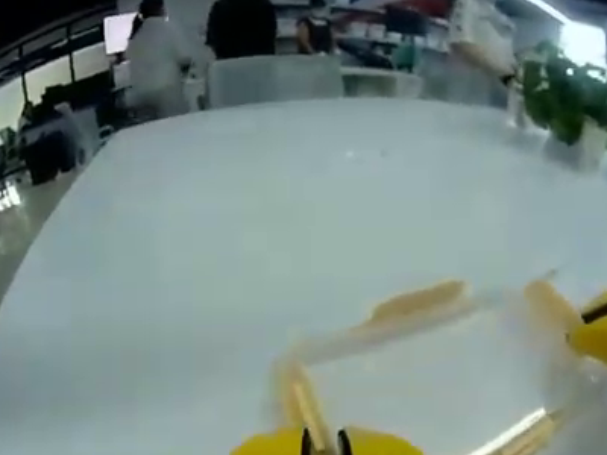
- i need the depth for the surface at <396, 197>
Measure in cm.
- about 33.7 cm
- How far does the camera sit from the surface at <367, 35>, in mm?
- about 4442 mm
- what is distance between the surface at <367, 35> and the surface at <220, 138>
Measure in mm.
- about 4984 mm
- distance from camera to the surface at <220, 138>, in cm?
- about 57.7 cm
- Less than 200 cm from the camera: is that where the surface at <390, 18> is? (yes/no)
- no
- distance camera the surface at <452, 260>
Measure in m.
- about 0.242 m
